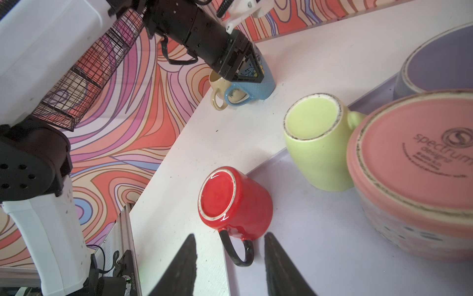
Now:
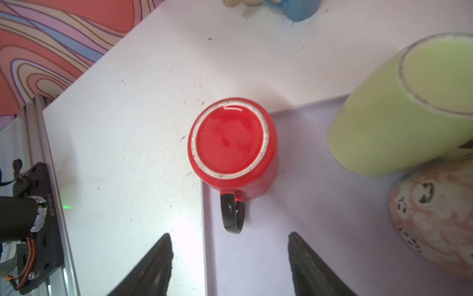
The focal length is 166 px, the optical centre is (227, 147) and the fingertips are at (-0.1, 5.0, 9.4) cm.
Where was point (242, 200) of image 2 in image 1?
[247, 238]
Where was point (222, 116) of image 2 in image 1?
[212, 181]
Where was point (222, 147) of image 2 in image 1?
[214, 201]
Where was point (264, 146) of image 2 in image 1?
[234, 191]
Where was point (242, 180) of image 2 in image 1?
[226, 217]
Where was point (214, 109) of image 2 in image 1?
[208, 178]
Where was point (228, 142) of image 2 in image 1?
[217, 196]
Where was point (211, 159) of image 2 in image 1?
[210, 210]
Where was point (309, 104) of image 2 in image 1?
[280, 151]
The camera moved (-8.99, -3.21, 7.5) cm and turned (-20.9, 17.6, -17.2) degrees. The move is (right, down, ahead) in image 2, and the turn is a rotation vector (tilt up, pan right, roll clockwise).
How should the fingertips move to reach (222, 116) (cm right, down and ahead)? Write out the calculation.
In image 1: (212, 181)
Lens distortion: small
With the camera's turn undone = (212, 181) rotated by (20.9, -17.6, 17.2) degrees = (157, 106)
Shift in x = 157 − 222 = -65 px
Pixels from centre = 157 − 227 = -70 px
Depth = (focal length × move right − pixels from centre × move ahead) ÷ shift = (166 × (-8.99) − (-70) × 7.5) ÷ (-65) = (-1492.34 − (-525)) ÷ (-65) = -967.34 ÷ (-65) = 14.9 cm
Right of the camera ≈ -0.4 cm
Down from the camera ≈ -2.6 cm
Offset = (right, down, depth) − fingertips = (-0.4, -2.6, 14.9) − (-0.1, 5.0, 9.4) = (-0.3, -7.6, 5.5) cm
Is that point where the fingertips would close? no
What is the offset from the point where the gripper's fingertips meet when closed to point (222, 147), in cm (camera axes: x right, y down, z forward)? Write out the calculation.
In image 1: (214, 201)
Lens distortion: small
With the camera's turn undone = (214, 201) rotated by (20.9, -17.6, 17.2) degrees = (154, 126)
Shift in x = 154 − 222 = -68 px
Pixels from centre = 154 − 227 = -73 px
Depth = (focal length × move right − pixels from centre × move ahead) ÷ shift = (166 × (-8.99) − (-73) × 7.5) ÷ (-68) = (-1492.34 − (-547.5)) ÷ (-68) = -944.84 ÷ (-68) = 13.9 cm
Right of the camera = (x − centre x) × depth ÷ focal length = (222 − 227) × 13.9 ÷ 166 = -0.4 cm
Down from the camera = (y − centre y) × depth ÷ focal length = (147 − 147) × 13.9 ÷ 166 = 0.0 cm
Offset = (right, down, depth) − fingertips = (-0.4, 0.0, 13.9) − (-0.1, 5.0, 9.4) = (-0.3, -5.0, 4.5) cm
Is that point where the fingertips would close? no
